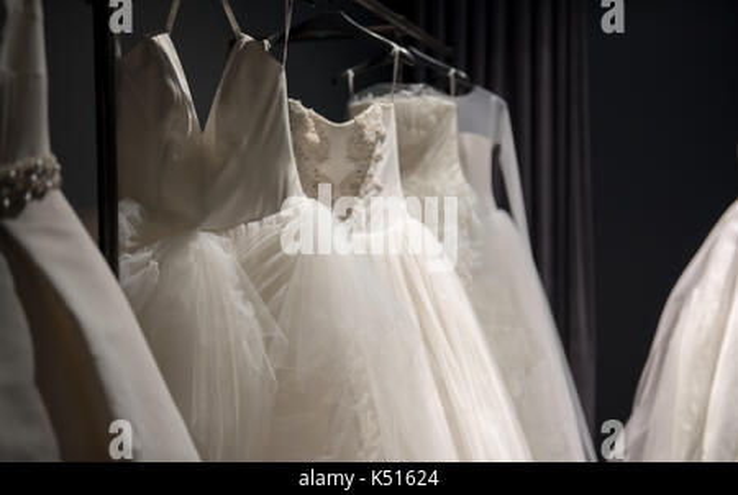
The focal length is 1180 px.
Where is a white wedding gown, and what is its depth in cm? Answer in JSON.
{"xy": [191, 246], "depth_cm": 256.6}
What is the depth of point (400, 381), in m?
2.700
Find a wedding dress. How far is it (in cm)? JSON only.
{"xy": [409, 271], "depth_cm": 313.1}
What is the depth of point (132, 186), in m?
2.558
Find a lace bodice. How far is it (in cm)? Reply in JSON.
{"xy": [346, 153], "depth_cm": 326.1}
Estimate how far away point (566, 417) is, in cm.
357.9
